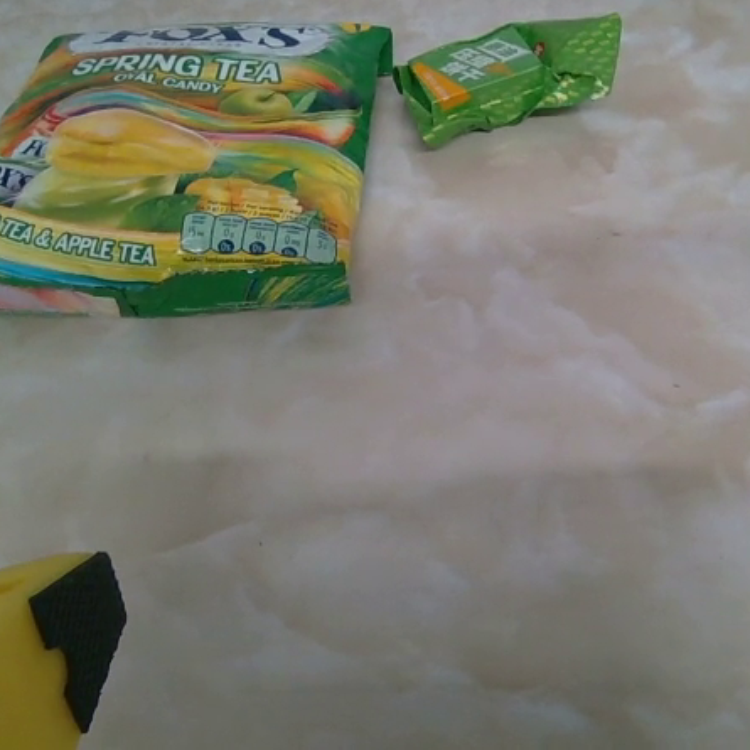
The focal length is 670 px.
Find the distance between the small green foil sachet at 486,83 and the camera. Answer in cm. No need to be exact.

About 23 cm.

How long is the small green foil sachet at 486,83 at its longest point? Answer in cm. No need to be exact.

around 8 cm

